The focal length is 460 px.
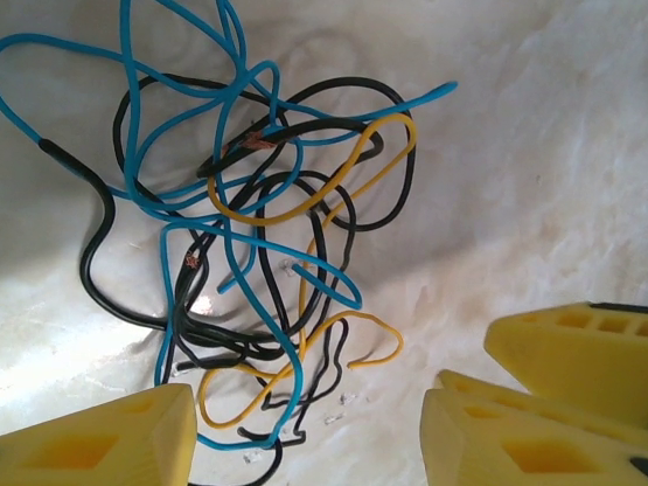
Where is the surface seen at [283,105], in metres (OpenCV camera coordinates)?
(-0.013, -0.043, 0.144)

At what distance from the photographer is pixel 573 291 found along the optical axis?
30.5 cm

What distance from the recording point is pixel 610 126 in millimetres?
277

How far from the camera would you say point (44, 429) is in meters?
0.070

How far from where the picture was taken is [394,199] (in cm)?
18.6

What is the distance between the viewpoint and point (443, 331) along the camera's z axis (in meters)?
0.230

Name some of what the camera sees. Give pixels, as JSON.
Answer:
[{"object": "cables", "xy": [255, 227]}]

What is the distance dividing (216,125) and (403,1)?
3.31 inches

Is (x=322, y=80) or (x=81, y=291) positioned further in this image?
(x=322, y=80)

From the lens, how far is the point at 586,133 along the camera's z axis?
0.263m

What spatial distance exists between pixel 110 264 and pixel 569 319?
0.507 feet

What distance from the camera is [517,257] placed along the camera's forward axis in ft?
0.832

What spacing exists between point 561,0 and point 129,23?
0.200 metres

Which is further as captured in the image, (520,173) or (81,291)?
(520,173)

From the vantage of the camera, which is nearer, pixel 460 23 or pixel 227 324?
pixel 227 324

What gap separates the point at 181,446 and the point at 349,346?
0.375ft

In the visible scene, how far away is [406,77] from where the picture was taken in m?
0.174

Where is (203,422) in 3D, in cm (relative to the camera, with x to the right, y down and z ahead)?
(-4.2, 6.3, 15.9)
